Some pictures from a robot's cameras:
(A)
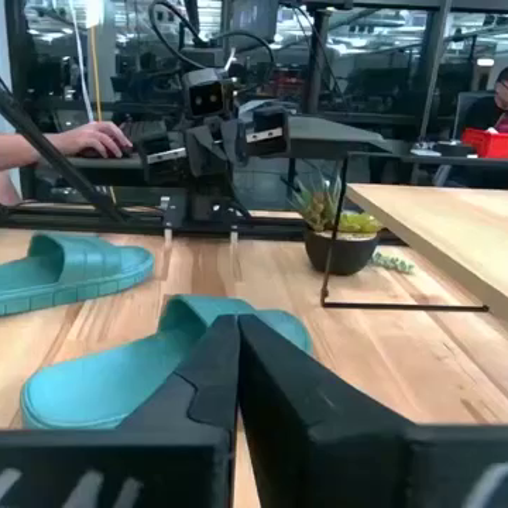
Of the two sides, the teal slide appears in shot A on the left.
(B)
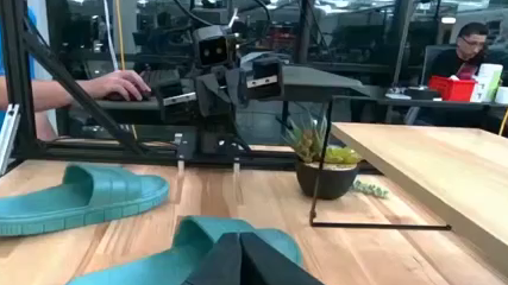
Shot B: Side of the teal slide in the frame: left.
